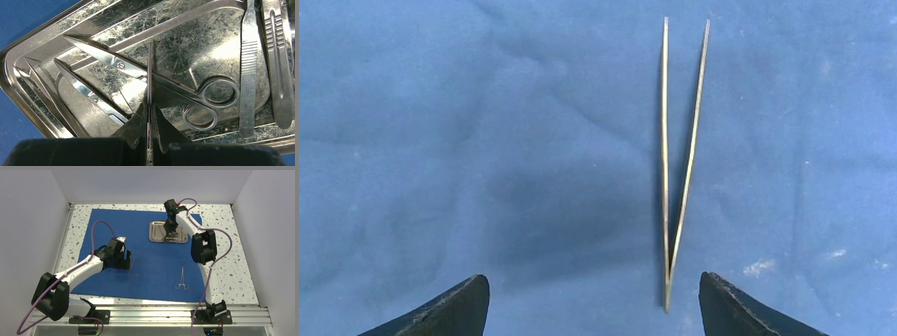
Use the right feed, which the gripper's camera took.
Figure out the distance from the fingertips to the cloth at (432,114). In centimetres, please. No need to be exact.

9

